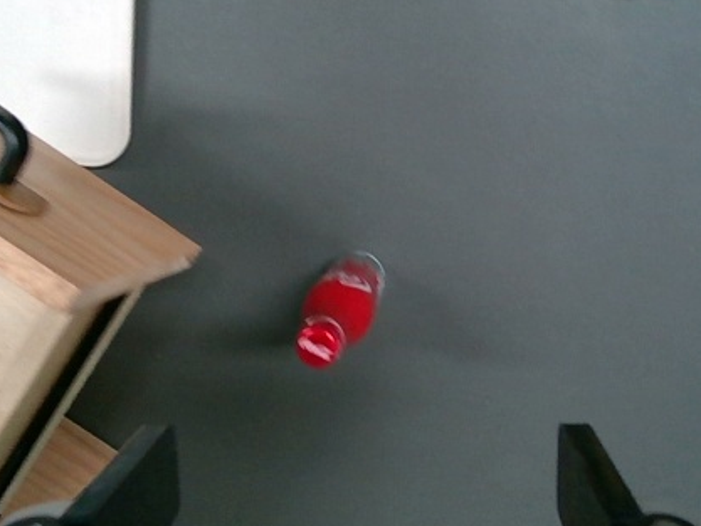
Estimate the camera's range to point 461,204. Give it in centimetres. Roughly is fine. 57 centimetres, roughly.
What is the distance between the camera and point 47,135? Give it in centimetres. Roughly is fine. Roughly 60 centimetres.
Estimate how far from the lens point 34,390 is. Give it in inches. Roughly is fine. 12 inches from the camera.
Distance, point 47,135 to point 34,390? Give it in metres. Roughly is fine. Around 0.36 metres, point to point.
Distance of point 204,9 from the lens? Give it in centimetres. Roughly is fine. Depth: 56 centimetres.
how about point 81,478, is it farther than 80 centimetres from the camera nope
